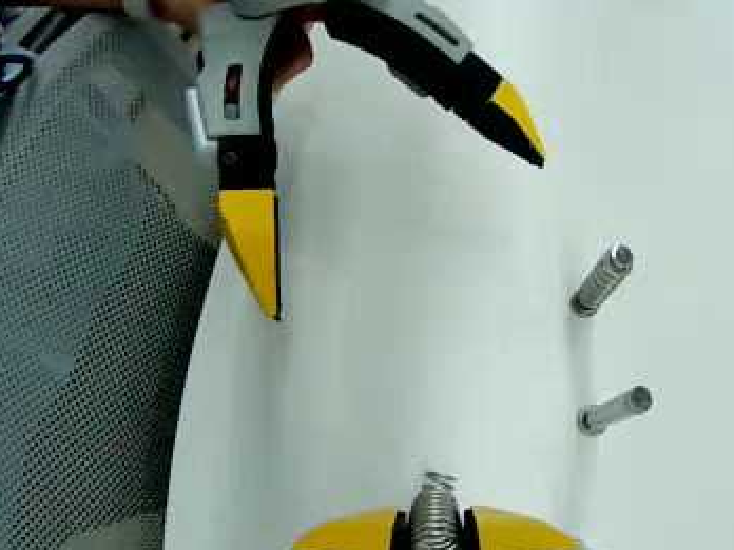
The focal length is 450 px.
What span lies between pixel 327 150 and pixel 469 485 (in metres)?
0.23

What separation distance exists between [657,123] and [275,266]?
327 mm

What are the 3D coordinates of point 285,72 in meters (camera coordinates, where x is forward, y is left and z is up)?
(0.218, 0.046, 0.107)

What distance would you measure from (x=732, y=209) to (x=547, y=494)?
25.8 cm

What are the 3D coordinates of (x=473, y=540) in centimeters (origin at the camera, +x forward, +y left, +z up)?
(8.9, -2.3, -6.2)

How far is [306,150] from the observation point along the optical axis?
0.31 m

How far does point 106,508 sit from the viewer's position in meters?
0.21

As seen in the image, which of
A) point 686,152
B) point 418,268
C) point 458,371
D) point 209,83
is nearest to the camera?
point 209,83

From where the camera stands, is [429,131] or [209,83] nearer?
[209,83]

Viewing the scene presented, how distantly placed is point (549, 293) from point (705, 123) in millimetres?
249

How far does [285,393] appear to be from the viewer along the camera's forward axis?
23.4cm

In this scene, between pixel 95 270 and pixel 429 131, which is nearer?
pixel 95 270

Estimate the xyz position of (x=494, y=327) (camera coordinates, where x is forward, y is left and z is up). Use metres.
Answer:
(0.237, -0.070, -0.029)

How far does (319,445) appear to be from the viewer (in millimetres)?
219

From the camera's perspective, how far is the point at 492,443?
209 millimetres

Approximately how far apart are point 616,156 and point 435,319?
0.616 ft

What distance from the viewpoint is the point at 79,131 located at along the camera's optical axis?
230 mm

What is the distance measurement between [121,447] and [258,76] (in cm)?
22.6

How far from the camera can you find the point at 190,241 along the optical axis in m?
0.32

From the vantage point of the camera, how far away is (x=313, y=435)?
8.74 inches

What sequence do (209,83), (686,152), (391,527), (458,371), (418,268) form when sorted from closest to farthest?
(391,527), (209,83), (458,371), (418,268), (686,152)

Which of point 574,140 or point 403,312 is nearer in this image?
point 403,312

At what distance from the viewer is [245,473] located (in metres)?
0.22
